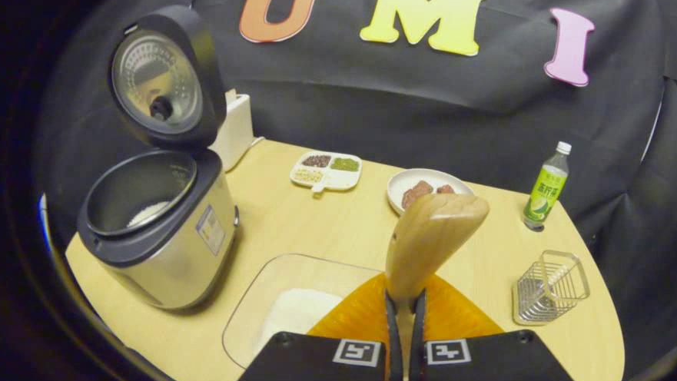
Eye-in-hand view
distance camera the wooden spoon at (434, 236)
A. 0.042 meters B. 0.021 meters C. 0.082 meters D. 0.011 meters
C. 0.082 meters
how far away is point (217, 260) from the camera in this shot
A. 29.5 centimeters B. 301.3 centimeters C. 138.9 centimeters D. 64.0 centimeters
A. 29.5 centimeters
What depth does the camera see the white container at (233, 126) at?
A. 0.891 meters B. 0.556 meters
B. 0.556 meters
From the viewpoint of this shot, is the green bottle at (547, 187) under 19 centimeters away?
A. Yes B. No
B. No
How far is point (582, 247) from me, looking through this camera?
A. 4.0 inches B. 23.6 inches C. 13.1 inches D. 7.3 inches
C. 13.1 inches
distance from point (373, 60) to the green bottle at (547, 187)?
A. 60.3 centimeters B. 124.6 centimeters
A. 60.3 centimeters
